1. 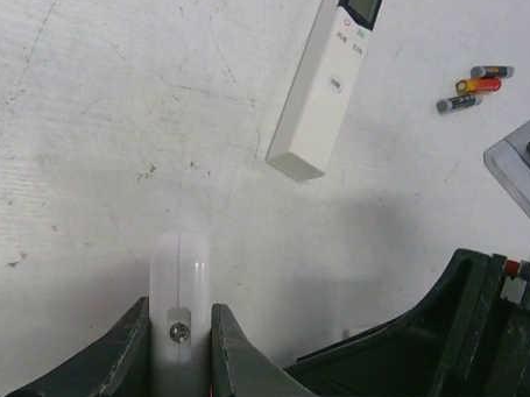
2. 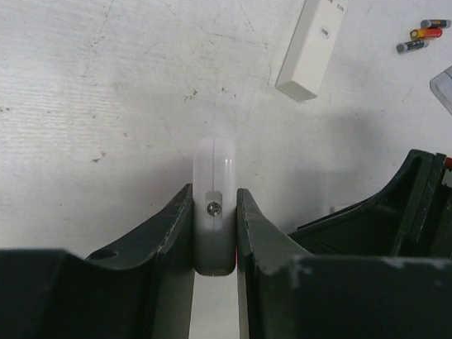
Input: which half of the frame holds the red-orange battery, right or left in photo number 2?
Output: Right
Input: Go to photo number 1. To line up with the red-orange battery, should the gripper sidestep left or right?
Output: Right
